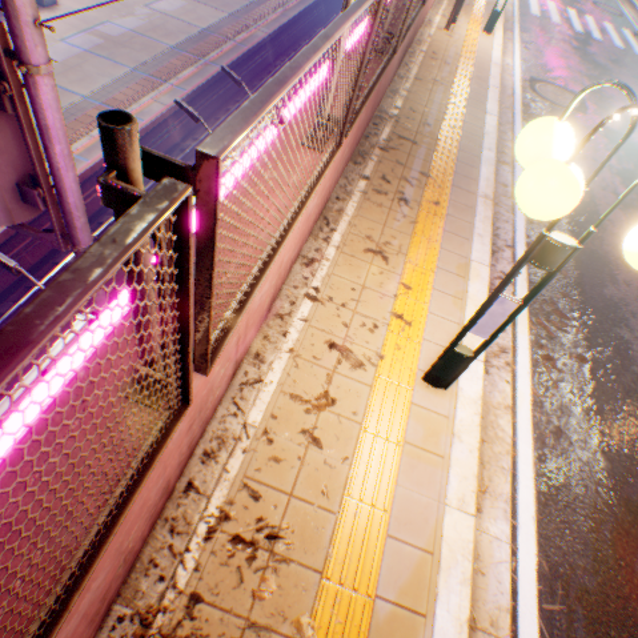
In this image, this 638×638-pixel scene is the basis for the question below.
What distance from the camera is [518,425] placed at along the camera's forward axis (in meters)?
3.83

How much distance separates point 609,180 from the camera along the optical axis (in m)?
7.33

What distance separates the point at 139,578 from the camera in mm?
2391

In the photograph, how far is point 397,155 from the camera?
5790 millimetres

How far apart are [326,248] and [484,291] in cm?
173

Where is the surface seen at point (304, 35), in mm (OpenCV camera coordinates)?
(-917, -18415, 26813)

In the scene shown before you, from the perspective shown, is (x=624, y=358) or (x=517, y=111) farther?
(x=517, y=111)

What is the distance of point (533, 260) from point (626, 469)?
2.62m

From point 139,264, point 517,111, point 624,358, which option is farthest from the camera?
point 517,111

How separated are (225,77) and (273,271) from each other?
2015 centimetres

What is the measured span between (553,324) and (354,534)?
133 inches

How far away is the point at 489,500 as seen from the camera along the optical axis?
3344 mm

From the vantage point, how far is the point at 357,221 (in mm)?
4716

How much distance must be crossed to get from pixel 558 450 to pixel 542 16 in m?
16.3

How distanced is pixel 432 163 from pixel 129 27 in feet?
66.6

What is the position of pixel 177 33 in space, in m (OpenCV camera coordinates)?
(-6.73, -13.67, 19.89)

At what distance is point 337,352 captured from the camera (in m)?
3.61

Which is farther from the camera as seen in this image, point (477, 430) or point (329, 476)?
point (477, 430)

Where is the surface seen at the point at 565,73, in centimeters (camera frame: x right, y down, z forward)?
(632, -629, 1056)

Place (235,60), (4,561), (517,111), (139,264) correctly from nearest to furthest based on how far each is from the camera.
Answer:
(139,264)
(4,561)
(517,111)
(235,60)

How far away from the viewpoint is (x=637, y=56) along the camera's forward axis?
1352cm

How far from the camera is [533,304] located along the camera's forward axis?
4873 mm
